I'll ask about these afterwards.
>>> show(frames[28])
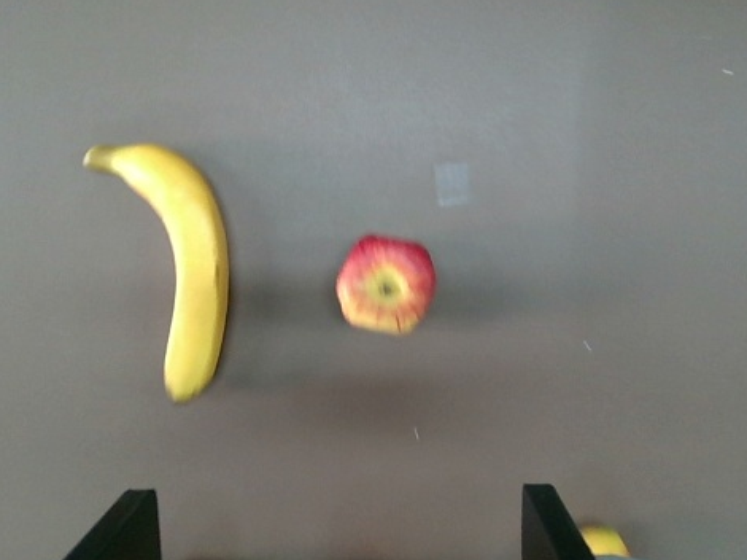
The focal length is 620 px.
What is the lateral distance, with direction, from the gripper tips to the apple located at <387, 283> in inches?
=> 0.5 in to the right
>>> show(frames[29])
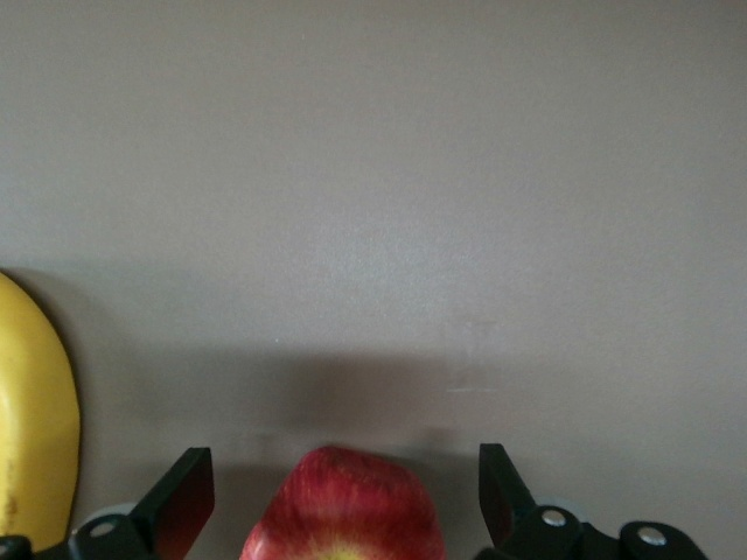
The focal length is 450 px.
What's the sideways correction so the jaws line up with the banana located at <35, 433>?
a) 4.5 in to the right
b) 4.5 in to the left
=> b
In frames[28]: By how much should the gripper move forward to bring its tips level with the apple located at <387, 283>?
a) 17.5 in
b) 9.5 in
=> b
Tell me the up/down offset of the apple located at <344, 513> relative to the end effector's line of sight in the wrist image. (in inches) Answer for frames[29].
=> 0.3 in down
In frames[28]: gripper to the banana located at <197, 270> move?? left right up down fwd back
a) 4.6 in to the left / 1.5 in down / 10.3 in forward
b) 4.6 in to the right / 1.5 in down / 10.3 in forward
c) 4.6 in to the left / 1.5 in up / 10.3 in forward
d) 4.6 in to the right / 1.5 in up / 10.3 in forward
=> c
